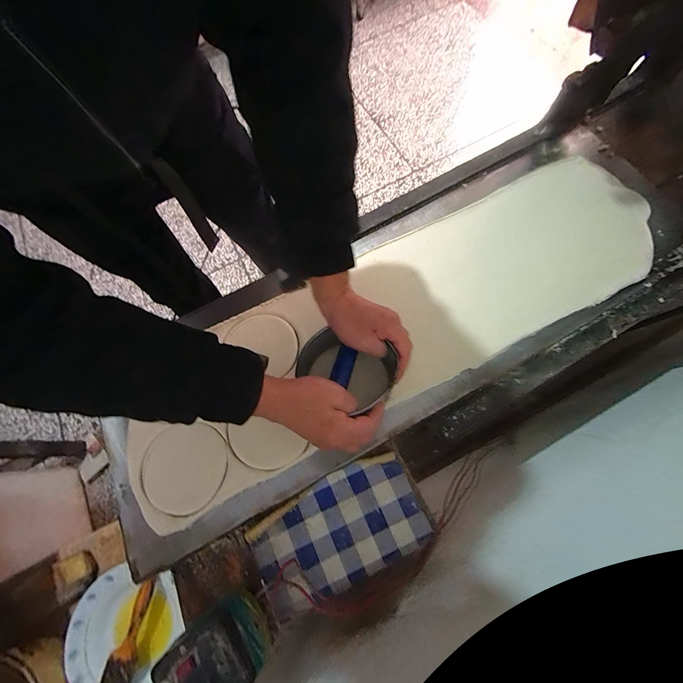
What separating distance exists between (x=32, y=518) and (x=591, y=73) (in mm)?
1636

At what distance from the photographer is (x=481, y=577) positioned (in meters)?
0.340

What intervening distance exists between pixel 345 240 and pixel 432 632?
450 millimetres

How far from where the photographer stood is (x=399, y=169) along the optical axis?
1335 millimetres

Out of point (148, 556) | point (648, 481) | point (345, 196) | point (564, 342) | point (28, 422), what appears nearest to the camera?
point (345, 196)

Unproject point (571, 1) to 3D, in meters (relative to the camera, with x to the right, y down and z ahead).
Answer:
(1.241, -1.834, 1.583)

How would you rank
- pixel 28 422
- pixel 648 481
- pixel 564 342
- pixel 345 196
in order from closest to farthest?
pixel 345 196, pixel 564 342, pixel 648 481, pixel 28 422

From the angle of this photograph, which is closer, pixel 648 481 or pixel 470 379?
pixel 470 379

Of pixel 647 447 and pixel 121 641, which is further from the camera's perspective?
pixel 647 447

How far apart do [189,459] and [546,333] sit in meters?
0.563

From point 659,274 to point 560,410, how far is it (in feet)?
1.474

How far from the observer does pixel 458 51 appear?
5.158 feet

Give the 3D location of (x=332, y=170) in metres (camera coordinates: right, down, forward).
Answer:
(-0.010, -0.187, 0.320)

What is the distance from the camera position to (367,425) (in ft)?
1.113

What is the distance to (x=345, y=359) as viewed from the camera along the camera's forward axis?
388 mm

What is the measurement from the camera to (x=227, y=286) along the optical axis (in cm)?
122.1

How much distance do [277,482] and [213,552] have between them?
0.412ft

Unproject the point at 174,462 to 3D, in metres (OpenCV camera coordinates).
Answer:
(-0.234, 0.170, 0.411)

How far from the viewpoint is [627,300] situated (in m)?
0.476

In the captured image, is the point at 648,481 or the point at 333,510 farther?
the point at 648,481

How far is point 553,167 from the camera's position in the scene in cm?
55.8

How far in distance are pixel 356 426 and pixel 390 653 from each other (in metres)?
0.256

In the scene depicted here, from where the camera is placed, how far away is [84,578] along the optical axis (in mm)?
509
